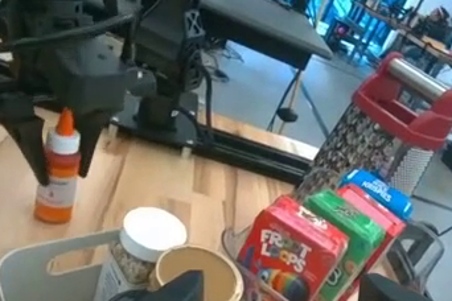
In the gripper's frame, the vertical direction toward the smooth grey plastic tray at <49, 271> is down.
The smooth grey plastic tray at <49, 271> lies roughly 25.0 cm from the fingertips.
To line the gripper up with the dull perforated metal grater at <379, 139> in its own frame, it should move 13.8 cm to the right and 3.7 cm down.
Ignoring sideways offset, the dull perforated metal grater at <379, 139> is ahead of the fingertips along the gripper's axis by 40.1 cm.
